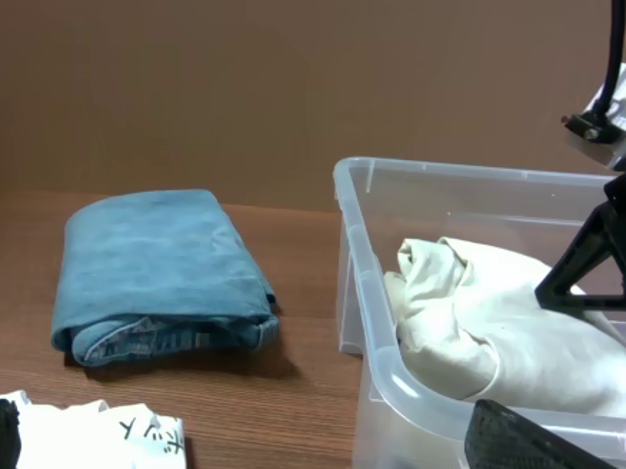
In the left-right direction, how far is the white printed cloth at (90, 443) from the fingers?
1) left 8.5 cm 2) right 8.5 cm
1
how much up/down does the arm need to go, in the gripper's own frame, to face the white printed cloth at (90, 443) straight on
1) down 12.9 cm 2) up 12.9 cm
1
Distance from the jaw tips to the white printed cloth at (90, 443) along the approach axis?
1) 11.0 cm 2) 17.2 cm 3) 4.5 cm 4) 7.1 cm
1
